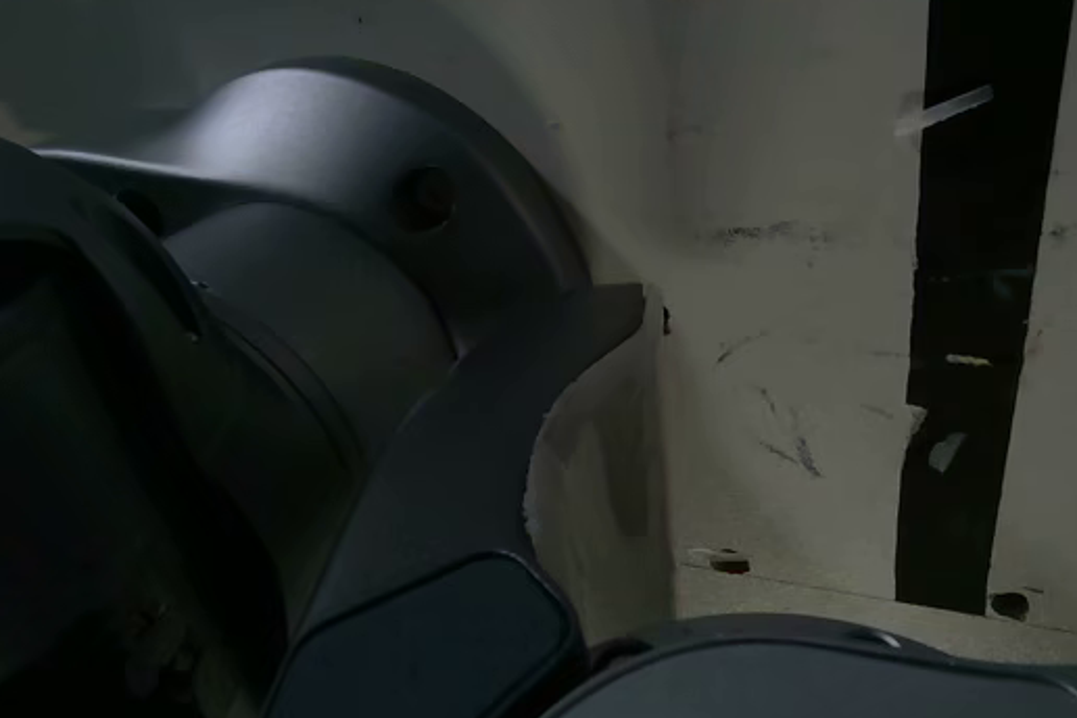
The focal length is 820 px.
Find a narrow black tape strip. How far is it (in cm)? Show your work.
Pixel: (992, 245)
Edges: (917, 225), (1037, 242)
Size in the image = √((1037 - 917)² + (242 - 225)²) = 121 px
Actual size ≈ 2.0 cm
Distance from the camera = focal length · actual size / size in the image = 820 · 2.0 / 121 = 13.6 cm
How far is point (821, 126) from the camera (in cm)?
14.2
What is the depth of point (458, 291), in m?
0.165
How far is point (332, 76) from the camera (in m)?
0.160
